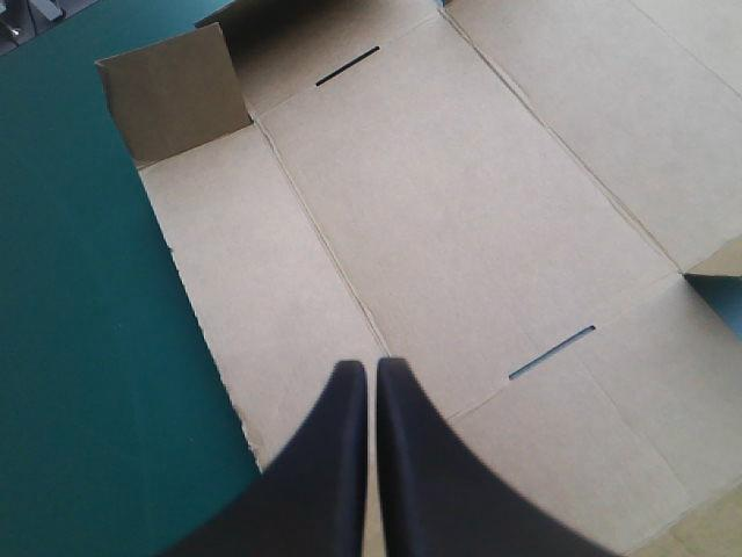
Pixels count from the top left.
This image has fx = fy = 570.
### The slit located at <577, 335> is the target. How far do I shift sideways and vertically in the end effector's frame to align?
You'd move 12.9 centimeters right and 10.2 centimeters down.

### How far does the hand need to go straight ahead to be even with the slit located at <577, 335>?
Looks like 20.9 centimeters.

